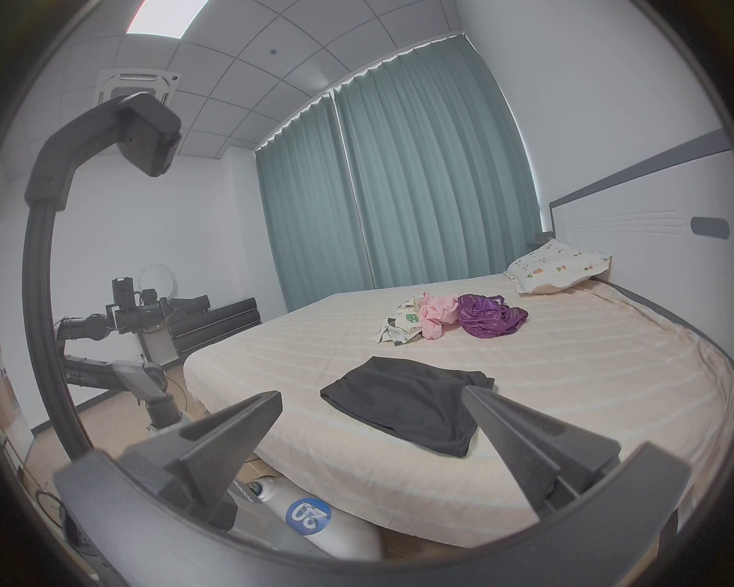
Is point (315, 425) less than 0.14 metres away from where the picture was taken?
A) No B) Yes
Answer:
A
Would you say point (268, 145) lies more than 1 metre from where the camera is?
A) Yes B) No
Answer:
A
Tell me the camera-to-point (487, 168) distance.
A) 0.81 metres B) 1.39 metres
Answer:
B
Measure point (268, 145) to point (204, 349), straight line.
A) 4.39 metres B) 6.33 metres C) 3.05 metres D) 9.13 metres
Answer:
C
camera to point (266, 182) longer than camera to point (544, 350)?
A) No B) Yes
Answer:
B
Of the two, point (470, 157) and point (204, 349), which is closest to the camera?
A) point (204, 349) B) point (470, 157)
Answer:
A
